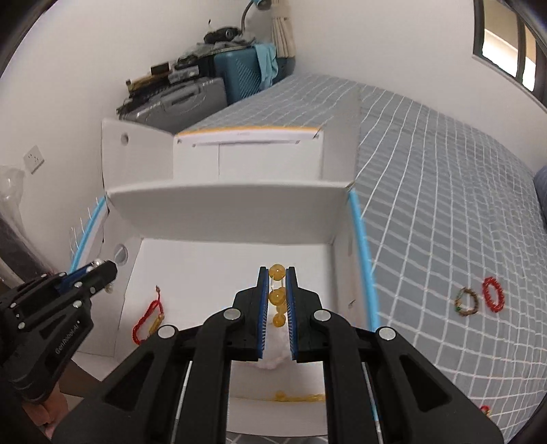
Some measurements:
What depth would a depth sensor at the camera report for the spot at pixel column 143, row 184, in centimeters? About 23.1 cm.
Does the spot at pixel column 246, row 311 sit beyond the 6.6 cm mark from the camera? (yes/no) Yes.
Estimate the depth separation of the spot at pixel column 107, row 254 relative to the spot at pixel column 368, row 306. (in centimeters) I'd say 8.3 cm.
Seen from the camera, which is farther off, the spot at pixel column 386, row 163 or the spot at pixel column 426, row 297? The spot at pixel column 386, row 163, I'd say.
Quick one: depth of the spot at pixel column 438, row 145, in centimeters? Close to 58.3 cm.
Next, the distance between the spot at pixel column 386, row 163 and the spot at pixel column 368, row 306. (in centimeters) 47.0 cm
